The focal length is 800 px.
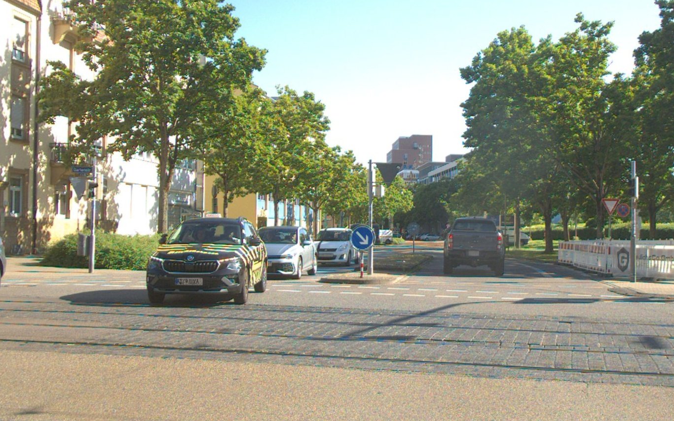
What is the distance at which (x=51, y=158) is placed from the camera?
40.0 meters

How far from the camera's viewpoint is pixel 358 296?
1677 centimetres

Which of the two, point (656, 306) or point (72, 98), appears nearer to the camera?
point (656, 306)

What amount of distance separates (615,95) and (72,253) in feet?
79.9

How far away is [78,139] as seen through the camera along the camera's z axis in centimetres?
3800

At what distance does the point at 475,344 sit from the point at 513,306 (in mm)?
5178

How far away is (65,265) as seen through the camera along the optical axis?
29.4 metres

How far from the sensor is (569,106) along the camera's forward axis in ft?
137

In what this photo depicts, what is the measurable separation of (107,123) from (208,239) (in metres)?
18.6

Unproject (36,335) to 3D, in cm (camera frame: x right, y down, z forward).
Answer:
(-370, 147, 1010)

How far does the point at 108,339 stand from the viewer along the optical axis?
9.73 m

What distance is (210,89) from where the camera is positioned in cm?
3463

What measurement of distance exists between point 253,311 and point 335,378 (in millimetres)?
5931

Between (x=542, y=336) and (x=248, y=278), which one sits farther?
(x=248, y=278)

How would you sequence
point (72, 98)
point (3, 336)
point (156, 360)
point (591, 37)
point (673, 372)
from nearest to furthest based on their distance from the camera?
point (673, 372), point (156, 360), point (3, 336), point (72, 98), point (591, 37)

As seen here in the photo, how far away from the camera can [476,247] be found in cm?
2513

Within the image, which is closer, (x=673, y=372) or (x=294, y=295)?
(x=673, y=372)

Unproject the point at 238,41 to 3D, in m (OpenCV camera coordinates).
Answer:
(-4.33, -7.11, 35.53)

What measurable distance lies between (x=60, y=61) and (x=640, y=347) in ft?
99.5

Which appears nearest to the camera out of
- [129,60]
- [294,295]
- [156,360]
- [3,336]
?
[156,360]

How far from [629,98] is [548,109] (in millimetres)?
4935

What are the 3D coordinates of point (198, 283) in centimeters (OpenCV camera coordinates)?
(-238, 120, 1391)

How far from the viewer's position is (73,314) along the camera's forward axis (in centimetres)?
1273
